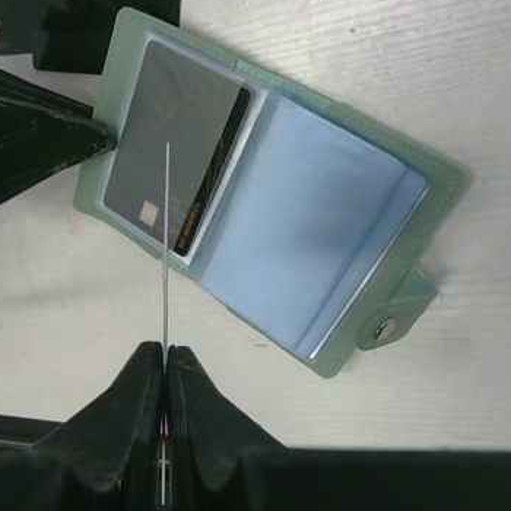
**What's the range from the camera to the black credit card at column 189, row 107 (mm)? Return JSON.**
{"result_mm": 244}

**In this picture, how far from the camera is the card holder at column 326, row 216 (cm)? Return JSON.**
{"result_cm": 23.1}

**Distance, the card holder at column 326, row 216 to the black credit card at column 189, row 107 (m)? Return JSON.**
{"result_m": 0.074}

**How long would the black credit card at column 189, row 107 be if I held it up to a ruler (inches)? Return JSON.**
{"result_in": 3.2}

